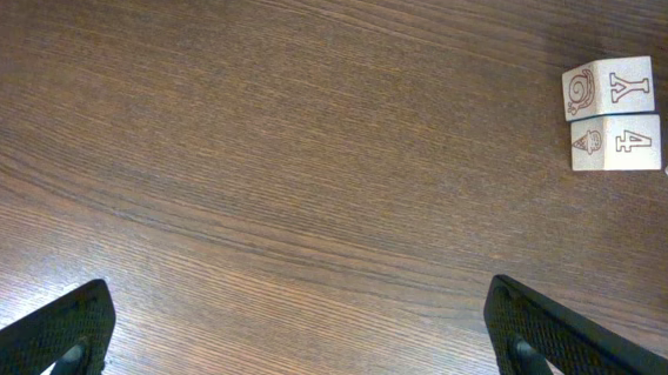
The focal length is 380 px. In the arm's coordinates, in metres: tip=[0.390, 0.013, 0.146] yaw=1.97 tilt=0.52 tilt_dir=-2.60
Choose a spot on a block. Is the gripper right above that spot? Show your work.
Block: at (608, 86)
Where the gripper would land: (319, 230)
Error right in the picture ≈ 0.161 m
Error up in the picture ≈ 0.084 m
Picture right, in the arm's axes = (cos(yaw), sin(yaw)) = (cos(1.97), sin(1.97)) = (-0.389, 0.921)
Picture up, in the arm's axes = (-sin(yaw), cos(yaw)) = (-0.921, -0.389)
Move = error right × picture right + error up × picture up = 0.161 × (-0.389, 0.921) + 0.084 × (-0.921, -0.389) = (-0.140, 0.116) m
Target = tip + move = (0.390, 0.013) + (-0.140, 0.116) = (0.250, 0.129) m
Length of the move = √((-0.140)² + 0.116²) = 0.182 m
Lined up (within 0.02 m)? 0.182 ≥ 0.02, so no
